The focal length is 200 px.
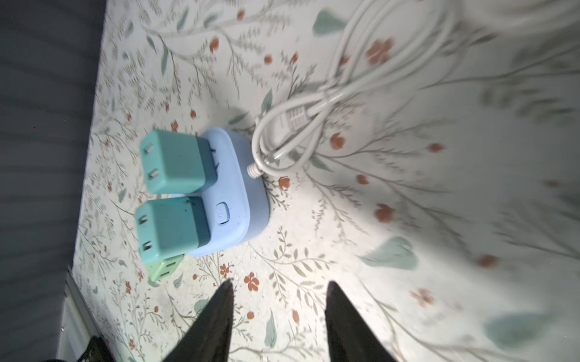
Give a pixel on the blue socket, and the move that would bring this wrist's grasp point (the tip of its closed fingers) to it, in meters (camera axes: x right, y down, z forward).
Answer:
(239, 175), offset (-0.030, -0.051, 0.063)

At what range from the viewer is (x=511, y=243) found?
10.2cm

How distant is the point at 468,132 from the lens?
11.1 cm

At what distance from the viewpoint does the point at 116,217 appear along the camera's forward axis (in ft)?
1.127

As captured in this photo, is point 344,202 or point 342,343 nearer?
point 342,343

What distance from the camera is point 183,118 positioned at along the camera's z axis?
0.249 metres

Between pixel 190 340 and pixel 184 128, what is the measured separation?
0.229m

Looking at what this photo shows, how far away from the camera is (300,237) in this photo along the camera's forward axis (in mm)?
164

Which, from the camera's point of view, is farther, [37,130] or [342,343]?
[37,130]

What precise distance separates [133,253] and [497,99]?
420mm

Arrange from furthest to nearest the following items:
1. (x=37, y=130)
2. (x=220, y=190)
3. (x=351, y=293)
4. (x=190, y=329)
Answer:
(x=37, y=130)
(x=220, y=190)
(x=351, y=293)
(x=190, y=329)

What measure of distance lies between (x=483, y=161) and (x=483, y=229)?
3.4 centimetres

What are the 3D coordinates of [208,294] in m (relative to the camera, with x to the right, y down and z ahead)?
(-0.076, 0.119, 0.220)

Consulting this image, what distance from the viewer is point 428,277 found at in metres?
0.120

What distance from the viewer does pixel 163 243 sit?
140 mm

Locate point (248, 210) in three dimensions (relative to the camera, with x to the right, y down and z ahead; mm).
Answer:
(-23, 24, 153)

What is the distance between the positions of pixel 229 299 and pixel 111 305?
40.8cm

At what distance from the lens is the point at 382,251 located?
0.133 metres
